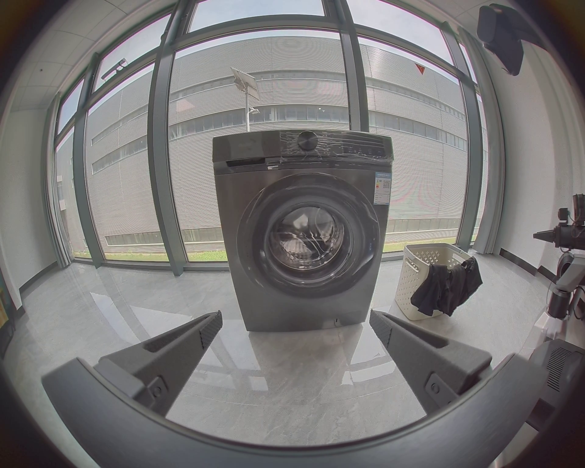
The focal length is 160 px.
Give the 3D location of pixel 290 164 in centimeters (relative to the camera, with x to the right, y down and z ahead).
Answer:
(-0.4, -20.0, 43.1)

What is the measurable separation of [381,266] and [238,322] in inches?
44.08

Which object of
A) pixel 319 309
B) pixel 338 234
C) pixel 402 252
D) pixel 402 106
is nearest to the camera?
pixel 338 234

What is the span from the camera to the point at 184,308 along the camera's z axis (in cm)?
79.2

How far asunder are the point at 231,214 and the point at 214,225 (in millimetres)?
804

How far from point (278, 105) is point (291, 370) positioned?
4.791 ft

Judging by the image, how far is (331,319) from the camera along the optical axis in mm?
646

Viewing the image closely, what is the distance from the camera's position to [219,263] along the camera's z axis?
1245 mm

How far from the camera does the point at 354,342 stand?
59.2 cm

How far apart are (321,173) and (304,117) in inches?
31.86

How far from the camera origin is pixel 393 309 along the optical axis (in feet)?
2.43

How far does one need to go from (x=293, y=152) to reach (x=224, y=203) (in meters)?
0.26

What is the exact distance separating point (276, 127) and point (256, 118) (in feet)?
0.51

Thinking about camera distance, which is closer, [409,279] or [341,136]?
[341,136]

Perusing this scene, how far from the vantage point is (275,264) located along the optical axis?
54.2 centimetres

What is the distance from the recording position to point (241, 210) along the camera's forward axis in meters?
0.48

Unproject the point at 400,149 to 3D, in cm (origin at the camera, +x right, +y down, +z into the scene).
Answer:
(85.4, -66.9, 100.1)

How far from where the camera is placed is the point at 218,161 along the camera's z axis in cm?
41.6

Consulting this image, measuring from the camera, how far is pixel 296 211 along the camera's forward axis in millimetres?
501

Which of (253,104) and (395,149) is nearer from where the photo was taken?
(253,104)

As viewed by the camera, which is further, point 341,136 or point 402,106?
point 402,106

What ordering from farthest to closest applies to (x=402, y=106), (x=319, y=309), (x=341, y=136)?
(x=402, y=106) → (x=319, y=309) → (x=341, y=136)

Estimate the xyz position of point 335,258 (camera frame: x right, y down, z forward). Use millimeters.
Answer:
(158, 90, 561)
